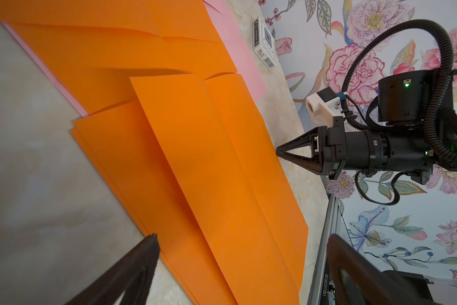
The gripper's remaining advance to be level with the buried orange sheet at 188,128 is 3.5 inches.
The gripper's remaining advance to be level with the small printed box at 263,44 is 13.5 inches.
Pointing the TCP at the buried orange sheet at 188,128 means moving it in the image up.
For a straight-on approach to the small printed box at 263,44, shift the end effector 1.7 inches right and 4.1 inches up.
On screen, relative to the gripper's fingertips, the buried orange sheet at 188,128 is higher.
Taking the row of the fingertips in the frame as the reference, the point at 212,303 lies below it.
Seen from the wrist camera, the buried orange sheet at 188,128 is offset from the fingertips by 2.0 inches left.
